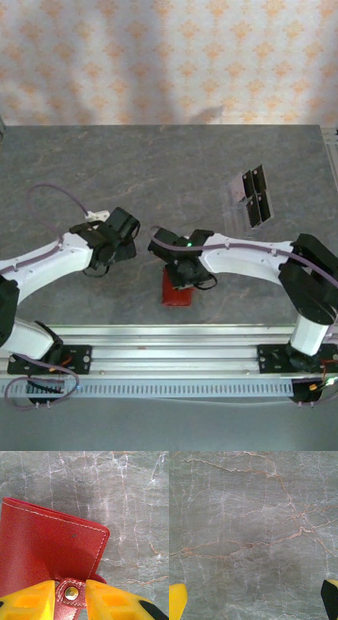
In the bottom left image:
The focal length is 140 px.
**Question:** Tell me the distance from the viewpoint to the card holder at pixel <47, 546>. Answer in a sentence.
**Answer:** Seen from the camera, the card holder at pixel <47, 546> lies at a depth of 9 centimeters.

**Question:** State whether the card holder at pixel <47, 546> appears left or right of the gripper. Answer in a sentence.
**Answer:** Aligning the TCP with the card holder at pixel <47, 546> requires a shift to the left.

